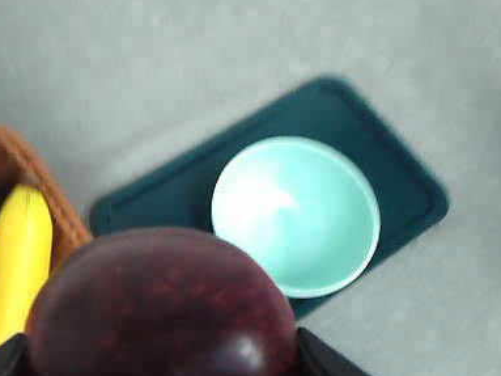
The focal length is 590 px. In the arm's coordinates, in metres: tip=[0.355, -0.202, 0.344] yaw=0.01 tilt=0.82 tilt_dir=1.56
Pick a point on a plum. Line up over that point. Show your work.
Plum: pixel (160, 351)
Where the gripper would land: (167, 347)
Error right in the image ~ -0.001 m
Error up in the image ~ -0.005 m
Image right, in the arm's axes = (cos(yaw), sin(yaw)) = (cos(0.01), sin(0.01)) = (1.000, 0.010)
Image up, in the arm's axes = (-sin(yaw), cos(yaw)) = (-0.010, 1.000)
Move = error right * image right + error up * image up = -0.001 * (1.000, 0.010) + (-0.005) * (-0.010, 1.000) = (-0.001, -0.005) m
Target = tip + move = (0.355, -0.202) + (-0.001, -0.005) = (0.354, -0.207) m
Distance to move = sqrt((-0.001)**2 + (-0.005)**2) = 0.005 m
Lined up before moving (within 0.02 m)? 0.005 < 0.02, so yes
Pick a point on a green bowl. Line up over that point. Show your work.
Green bowl: pixel (293, 203)
Where the gripper would land: (167, 347)
Error right in the image ~ 0.113 m
Error up in the image ~ 0.186 m
Image right, in the arm's axes = (cos(yaw), sin(yaw)) = (cos(0.01), sin(0.01)) = (1.000, 0.010)
Image up, in the arm's axes = (-sin(yaw), cos(yaw)) = (-0.010, 1.000)
Move = error right * image right + error up * image up = 0.113 * (1.000, 0.010) + 0.186 * (-0.010, 1.000) = (0.111, 0.187) m
Target = tip + move = (0.355, -0.202) + (0.111, 0.187) = (0.466, -0.015) m
Distance to move = sqrt(0.111**2 + 0.187**2) = 0.217 m
Lined up before moving (within 0.02 m)? 0.217 >= 0.02, so no
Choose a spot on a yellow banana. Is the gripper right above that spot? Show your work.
Yellow banana: pixel (20, 240)
Where the gripper would land: (167, 347)
Error right in the image ~ -0.090 m
Error up in the image ~ 0.125 m
Image right, in the arm's axes = (cos(yaw), sin(yaw)) = (cos(0.01), sin(0.01)) = (1.000, 0.010)
Image up, in the arm's axes = (-sin(yaw), cos(yaw)) = (-0.010, 1.000)
Move = error right * image right + error up * image up = -0.090 * (1.000, 0.010) + 0.125 * (-0.010, 1.000) = (-0.091, 0.124) m
Target = tip + move = (0.355, -0.202) + (-0.091, 0.124) = (0.264, -0.078) m
Distance to move = sqrt((-0.091)**2 + 0.124**2) = 0.154 m
Lined up (within 0.02 m)? 0.154 >= 0.02, so no
